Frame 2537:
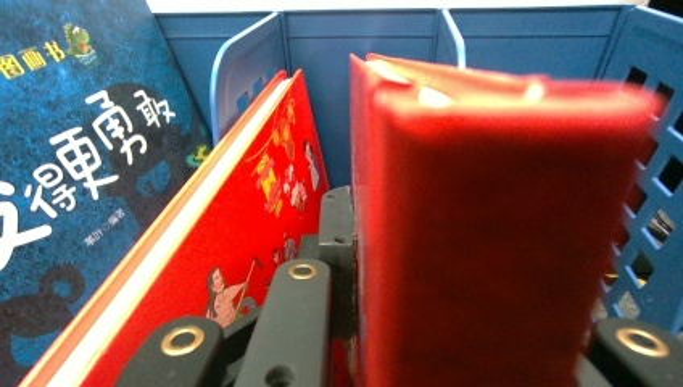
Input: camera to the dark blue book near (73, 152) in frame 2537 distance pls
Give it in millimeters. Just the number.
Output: 142
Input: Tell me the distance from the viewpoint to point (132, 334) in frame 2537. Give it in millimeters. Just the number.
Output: 60
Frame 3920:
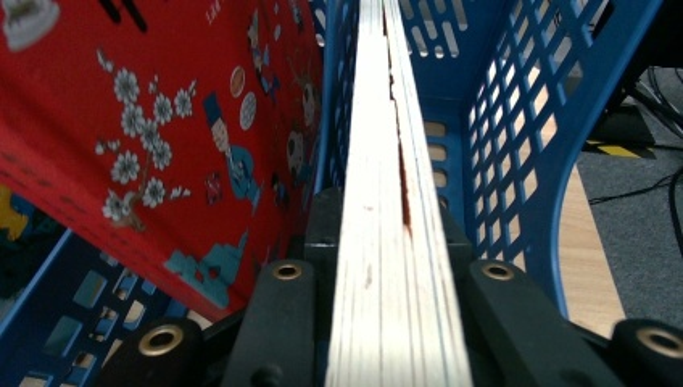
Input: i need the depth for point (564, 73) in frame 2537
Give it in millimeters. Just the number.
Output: 176
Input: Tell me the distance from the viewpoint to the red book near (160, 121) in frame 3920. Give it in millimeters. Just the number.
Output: 85
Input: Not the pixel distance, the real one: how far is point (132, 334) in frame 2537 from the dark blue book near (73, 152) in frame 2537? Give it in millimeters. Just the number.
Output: 117
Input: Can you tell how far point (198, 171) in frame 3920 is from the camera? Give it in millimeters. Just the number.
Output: 101
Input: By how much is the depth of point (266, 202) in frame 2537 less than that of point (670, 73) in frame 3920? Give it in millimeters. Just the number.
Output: 1159
